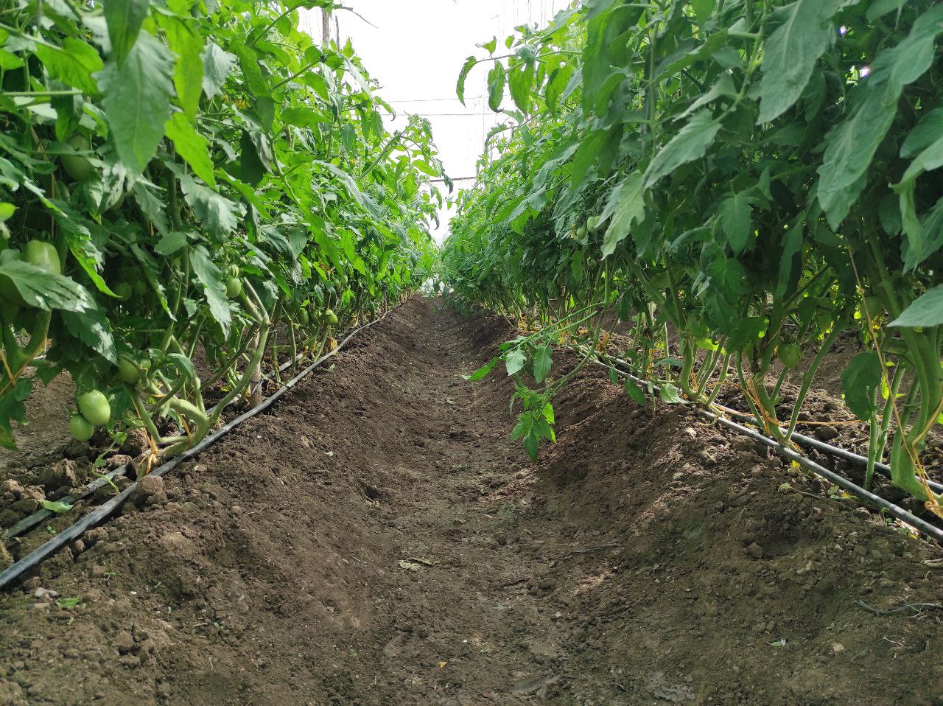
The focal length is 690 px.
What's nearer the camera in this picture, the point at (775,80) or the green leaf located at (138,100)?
the green leaf located at (138,100)
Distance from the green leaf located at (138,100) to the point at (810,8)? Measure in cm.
58.7 cm
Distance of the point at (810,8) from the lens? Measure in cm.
63.5 cm
